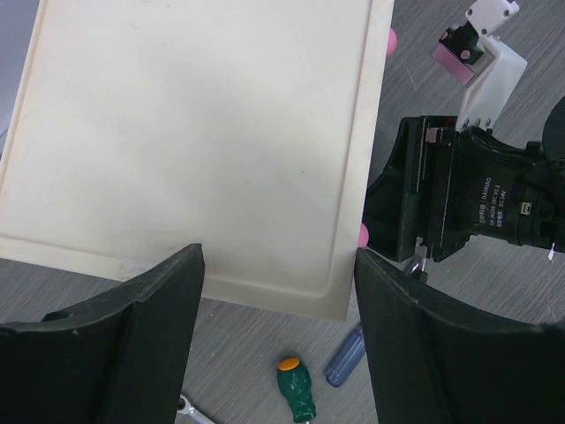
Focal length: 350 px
need distance the point at (172, 176) to the point at (187, 311)
In millimetres, please. Answer: 61 millimetres
From this vantage point, how far off is the point at (335, 349) in millimetres? Answer: 371 millimetres
The point at (367, 314) vs the point at (136, 218): is the first one nearer the camera? Yes or no? Answer: yes
Depth reading at the point at (538, 37) in millimetres? Answer: 387 millimetres
What distance is the point at (172, 176) from the camera at in millimetres? Answer: 152 millimetres
What's the distance from my viewpoint to the point at (235, 88) in millimetres? Answer: 153 millimetres
